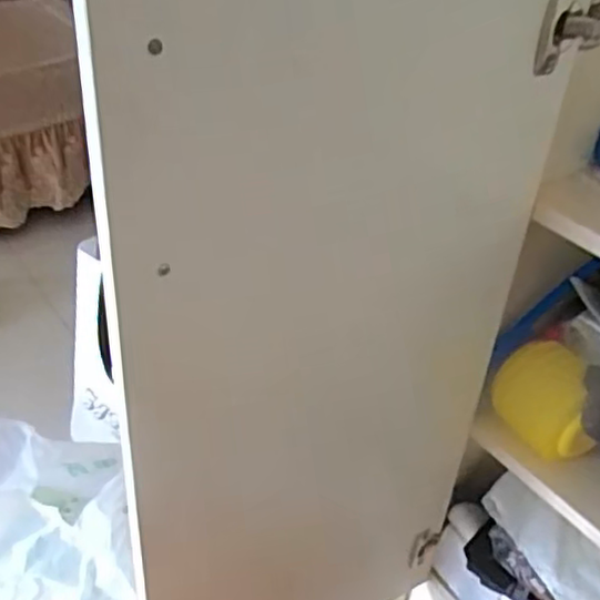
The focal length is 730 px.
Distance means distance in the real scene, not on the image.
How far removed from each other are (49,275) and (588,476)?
1261mm

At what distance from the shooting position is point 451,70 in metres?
0.42

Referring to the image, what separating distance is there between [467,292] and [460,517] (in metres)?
0.40

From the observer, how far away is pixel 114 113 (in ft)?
1.42

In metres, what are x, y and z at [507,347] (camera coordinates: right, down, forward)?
(0.208, 0.048, 0.719)

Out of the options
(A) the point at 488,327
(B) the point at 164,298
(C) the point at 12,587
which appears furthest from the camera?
(C) the point at 12,587

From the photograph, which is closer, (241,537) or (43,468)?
(241,537)

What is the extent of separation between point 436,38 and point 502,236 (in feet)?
0.74

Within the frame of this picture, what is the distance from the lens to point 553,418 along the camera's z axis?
27.32 inches

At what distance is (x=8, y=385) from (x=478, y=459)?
966mm

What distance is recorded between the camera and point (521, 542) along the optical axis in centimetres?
75.5

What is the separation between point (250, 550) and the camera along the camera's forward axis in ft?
2.17

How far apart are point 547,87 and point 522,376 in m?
0.30

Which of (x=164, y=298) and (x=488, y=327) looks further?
(x=488, y=327)

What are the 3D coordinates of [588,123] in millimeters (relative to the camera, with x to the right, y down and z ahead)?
(250, -152, 630)

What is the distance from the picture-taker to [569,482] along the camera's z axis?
72.2 cm

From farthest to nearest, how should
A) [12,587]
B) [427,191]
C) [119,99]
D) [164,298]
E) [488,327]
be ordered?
[12,587] > [488,327] > [164,298] > [427,191] > [119,99]

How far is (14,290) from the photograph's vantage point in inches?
64.30

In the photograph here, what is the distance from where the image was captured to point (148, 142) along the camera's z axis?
1.451 ft

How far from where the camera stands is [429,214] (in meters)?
0.49

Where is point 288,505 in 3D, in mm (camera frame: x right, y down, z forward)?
(-9, 187, 655)

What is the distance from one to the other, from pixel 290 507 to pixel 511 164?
35.4 cm
